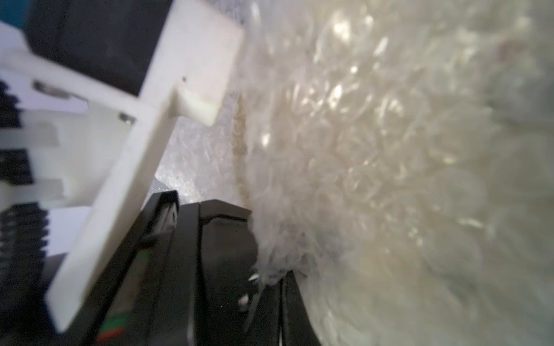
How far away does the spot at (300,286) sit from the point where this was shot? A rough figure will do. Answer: 11 cm
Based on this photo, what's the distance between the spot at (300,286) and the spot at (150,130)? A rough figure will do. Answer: 10 cm
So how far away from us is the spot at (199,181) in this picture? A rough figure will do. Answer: 19 cm
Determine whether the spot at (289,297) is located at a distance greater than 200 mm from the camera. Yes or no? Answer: No
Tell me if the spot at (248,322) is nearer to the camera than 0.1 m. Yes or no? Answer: Yes
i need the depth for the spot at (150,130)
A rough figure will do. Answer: 5 cm
